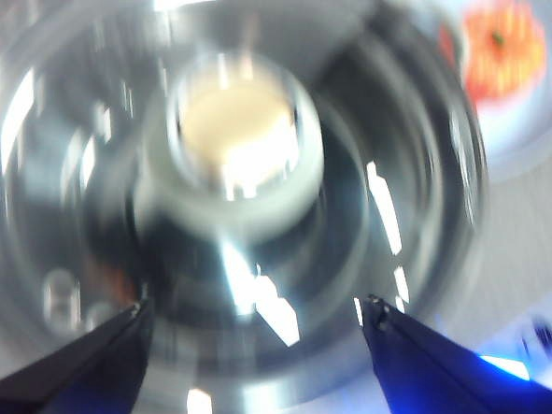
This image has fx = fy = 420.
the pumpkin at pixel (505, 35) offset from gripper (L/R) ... right: 17.3 centimeters
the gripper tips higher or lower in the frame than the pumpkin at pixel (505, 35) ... lower
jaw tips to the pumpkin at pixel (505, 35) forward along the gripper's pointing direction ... 21.3 centimeters
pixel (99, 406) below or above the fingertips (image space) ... below
